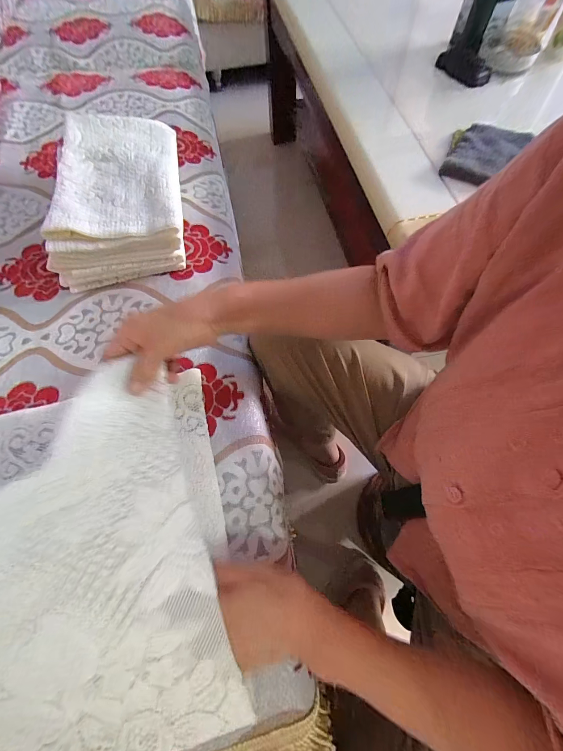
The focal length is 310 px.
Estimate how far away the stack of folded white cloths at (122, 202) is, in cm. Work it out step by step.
Edge pixels: (86, 112), (86, 292)
Physical span ~ 31.0 cm
Span in pixels = 292 - 112 = 180 px
Depth = focal length * physical span / span in pixels = 310 * 31.0 / 180 = 53.4 cm
